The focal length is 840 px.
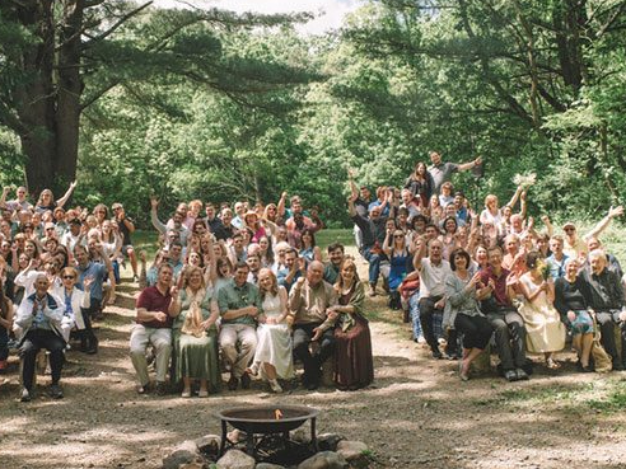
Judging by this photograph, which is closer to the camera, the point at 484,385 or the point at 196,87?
the point at 484,385

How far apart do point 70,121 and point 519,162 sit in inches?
432

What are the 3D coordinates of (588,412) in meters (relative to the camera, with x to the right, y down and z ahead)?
(2.43, 1.57, 7.72)

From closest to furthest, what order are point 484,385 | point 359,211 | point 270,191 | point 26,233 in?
point 484,385
point 26,233
point 359,211
point 270,191

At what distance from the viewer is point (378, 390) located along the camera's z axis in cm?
868

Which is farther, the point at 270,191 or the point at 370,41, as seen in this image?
the point at 270,191

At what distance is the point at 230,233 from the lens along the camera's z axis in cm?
1323

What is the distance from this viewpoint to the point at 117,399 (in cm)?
846

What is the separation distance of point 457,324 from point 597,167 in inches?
399

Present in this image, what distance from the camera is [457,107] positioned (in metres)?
21.6

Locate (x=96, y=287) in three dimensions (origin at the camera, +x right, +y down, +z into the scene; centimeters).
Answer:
(-288, 71, 1106)

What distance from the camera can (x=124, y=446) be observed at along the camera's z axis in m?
6.90

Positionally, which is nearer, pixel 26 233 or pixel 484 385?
pixel 484 385

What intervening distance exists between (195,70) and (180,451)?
13448 mm

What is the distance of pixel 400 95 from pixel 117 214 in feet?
30.8

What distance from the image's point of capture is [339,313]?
885cm

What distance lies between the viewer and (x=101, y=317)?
39.2ft

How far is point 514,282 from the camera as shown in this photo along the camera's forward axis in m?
9.30

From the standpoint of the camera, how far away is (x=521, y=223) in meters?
11.6

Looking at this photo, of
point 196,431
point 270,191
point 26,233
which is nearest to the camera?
point 196,431

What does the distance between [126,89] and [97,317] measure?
10.1 meters

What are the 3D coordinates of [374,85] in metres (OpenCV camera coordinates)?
(1.74, -4.24, 24.17)

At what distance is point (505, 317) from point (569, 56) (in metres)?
13.0
